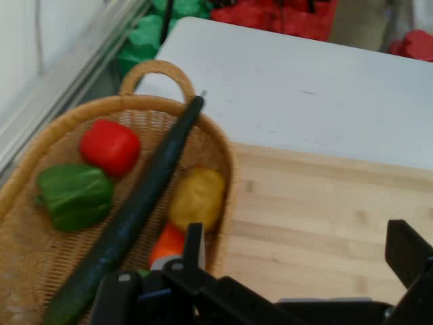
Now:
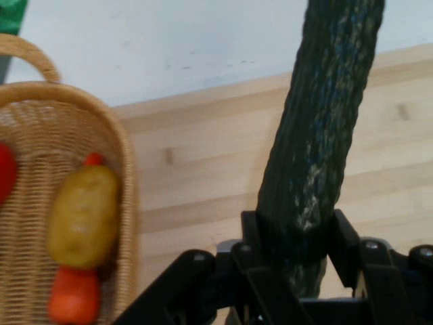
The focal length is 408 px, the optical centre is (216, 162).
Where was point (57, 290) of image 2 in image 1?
[160, 244]
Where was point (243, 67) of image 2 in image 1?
[316, 144]
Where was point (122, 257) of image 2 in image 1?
[222, 233]
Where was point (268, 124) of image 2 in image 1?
[329, 189]
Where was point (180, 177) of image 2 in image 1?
[254, 204]
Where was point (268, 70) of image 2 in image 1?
[334, 152]
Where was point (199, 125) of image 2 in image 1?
[276, 173]
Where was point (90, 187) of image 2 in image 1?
[209, 180]
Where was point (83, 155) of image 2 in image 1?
[188, 164]
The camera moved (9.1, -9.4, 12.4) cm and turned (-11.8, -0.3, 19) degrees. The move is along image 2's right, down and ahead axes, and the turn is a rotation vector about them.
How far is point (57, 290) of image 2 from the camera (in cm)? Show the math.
Same point in image 1: (160, 244)
Lens distortion: small
With the camera's turn undone = (160, 244) rotated by (11.8, 0.3, -19) degrees = (179, 173)
Shift in x = 179 - 57 = 122 px
Pixels from centre = 179 - 216 = -37 px
Depth = (focal length * move right - pixels from centre * move ahead) / shift = (408 * 9.1 - (-37) * 12.4) / 122 = (3712.8 - (-458.8)) / 122 = 4171.6 / 122 = 34.2 cm
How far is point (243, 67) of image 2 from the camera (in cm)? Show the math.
Same point in image 1: (316, 144)
Lens distortion: small
With the camera's turn undone = (316, 144) rotated by (11.8, 0.3, -19) degrees = (296, 25)
Shift in x = 296 - 243 = 53 px
Pixels from centre = 296 - 216 = 80 px
Depth = (focal length * move right - pixels from centre * move ahead) / shift = (408 * 9.1 - 80 * 12.4) / 53 = (3712.8 - 992) / 53 = 2720.8 / 53 = 51.3 cm
